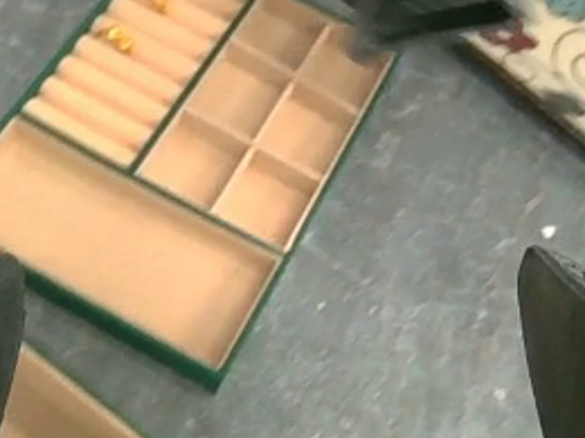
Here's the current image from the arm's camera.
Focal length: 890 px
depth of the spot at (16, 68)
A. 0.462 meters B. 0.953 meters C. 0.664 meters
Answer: A.
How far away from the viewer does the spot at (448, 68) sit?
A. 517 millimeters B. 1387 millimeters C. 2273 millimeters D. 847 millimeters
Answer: A.
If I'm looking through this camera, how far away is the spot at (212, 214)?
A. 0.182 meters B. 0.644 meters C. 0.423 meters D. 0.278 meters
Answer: C.
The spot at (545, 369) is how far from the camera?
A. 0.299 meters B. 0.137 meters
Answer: B.
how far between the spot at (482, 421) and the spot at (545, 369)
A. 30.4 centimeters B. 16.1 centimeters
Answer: A.
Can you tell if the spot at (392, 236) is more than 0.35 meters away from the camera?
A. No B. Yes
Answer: B.
